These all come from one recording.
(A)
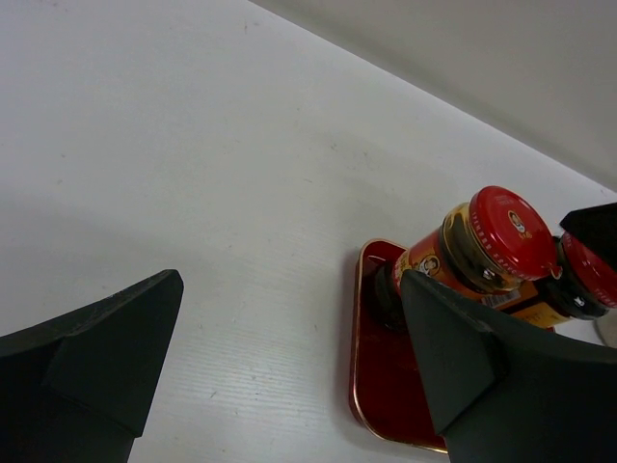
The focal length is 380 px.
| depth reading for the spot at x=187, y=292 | 26.6cm |
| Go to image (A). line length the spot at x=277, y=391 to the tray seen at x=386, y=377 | 9.1cm |
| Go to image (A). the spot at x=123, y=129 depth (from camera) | 31.1cm |
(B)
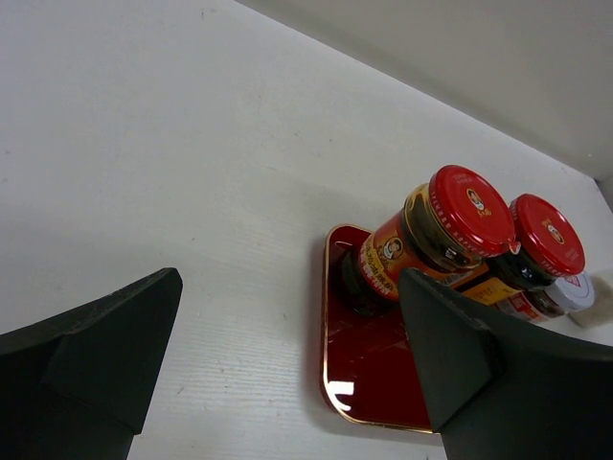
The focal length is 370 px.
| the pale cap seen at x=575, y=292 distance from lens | 31.1cm |
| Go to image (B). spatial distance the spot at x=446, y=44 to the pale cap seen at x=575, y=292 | 41.4cm |
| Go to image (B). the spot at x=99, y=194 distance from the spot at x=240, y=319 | 14.0cm |
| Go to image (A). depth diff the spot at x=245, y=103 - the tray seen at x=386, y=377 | 9.4cm |
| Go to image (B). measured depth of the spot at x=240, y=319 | 27.5cm |
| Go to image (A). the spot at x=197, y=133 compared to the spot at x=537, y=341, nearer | The spot at x=537, y=341 |
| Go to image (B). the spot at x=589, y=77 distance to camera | 58.6cm |
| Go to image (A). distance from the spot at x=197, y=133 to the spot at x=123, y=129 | 6.2cm |
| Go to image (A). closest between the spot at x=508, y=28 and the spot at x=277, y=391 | The spot at x=277, y=391 |
